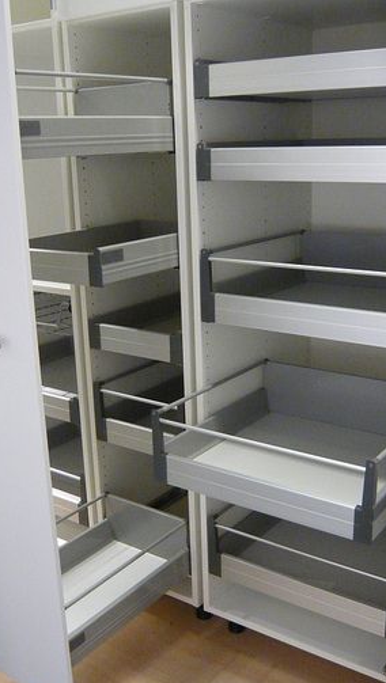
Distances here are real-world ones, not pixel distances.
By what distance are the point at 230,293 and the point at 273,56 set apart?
28.3 inches

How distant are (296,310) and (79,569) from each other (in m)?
1.08

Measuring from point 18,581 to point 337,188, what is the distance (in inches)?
56.9

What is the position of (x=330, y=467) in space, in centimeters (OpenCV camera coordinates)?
(37, 34, 197)

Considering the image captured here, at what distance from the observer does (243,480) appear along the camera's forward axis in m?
1.78

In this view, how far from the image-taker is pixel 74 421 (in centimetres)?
237

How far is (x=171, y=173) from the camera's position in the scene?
2.53m

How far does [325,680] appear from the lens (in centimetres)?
206

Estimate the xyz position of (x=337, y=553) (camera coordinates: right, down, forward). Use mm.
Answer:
(424, 620, 2163)

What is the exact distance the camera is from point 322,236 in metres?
2.25

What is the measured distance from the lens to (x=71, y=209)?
220 cm

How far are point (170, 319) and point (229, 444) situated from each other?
53 cm

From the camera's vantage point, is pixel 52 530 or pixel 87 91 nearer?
pixel 52 530

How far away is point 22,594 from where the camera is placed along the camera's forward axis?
1822 millimetres

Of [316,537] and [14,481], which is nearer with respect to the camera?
[14,481]

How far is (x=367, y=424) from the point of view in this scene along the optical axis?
2.17m

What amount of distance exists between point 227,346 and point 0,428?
0.70 m

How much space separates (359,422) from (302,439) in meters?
0.18

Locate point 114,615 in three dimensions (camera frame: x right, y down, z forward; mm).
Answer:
(-197, 694, 1881)

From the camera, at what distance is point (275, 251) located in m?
2.22

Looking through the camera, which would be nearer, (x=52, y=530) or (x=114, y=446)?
(x=52, y=530)
